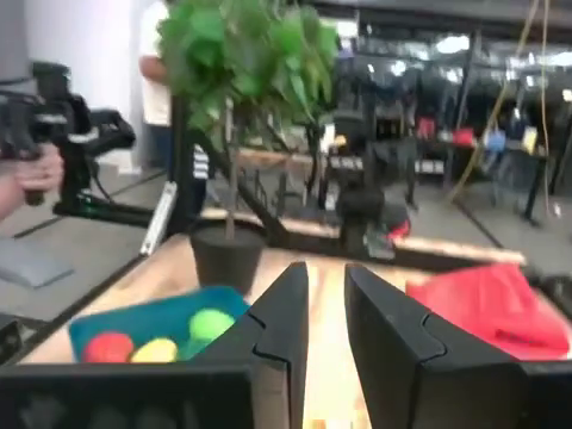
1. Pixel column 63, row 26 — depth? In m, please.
3.57
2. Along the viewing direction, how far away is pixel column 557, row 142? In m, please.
4.14
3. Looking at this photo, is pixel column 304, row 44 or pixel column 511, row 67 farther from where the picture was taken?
pixel column 511, row 67
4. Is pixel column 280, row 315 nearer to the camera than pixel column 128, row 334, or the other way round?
pixel column 280, row 315
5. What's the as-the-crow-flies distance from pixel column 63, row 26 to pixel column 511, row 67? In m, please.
4.43
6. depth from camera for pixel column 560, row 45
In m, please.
3.85
